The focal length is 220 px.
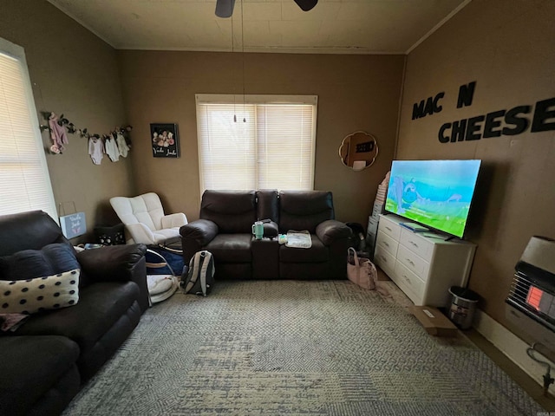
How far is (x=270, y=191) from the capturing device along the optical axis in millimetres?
3078

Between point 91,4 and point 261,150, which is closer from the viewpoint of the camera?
point 91,4

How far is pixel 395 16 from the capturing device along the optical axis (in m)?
2.29

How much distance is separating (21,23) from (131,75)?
1268 millimetres

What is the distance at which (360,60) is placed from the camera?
3.07m

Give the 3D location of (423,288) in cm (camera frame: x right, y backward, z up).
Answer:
(135, -200, -74)

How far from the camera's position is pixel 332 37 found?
271cm

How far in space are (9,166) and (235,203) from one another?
6.74 ft

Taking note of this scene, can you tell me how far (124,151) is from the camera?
3.12 metres

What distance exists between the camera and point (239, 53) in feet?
10.00

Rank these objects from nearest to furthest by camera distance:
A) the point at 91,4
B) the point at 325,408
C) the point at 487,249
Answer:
the point at 325,408 → the point at 487,249 → the point at 91,4

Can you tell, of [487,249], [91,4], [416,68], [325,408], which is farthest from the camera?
[416,68]

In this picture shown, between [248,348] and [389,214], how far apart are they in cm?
240

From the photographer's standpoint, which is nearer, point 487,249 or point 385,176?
point 487,249

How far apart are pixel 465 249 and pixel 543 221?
550 millimetres

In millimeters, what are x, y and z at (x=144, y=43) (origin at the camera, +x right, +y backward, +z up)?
(-1772, -2887, 2188)

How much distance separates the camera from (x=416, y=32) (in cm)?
258

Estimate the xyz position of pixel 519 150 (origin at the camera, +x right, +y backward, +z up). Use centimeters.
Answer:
(178, -160, 43)

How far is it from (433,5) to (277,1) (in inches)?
59.8

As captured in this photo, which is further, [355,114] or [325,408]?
[355,114]

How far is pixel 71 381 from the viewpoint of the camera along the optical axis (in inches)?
47.5

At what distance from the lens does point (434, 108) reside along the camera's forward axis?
2482 mm

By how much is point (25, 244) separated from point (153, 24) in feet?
8.39
